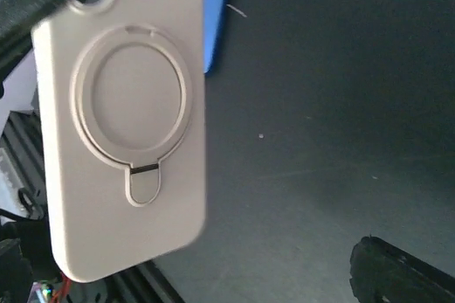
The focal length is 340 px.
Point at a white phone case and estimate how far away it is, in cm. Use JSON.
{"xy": [119, 58], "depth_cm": 13.0}
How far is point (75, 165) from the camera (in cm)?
12.9
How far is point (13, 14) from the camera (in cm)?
10.9
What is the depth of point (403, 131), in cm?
18.1
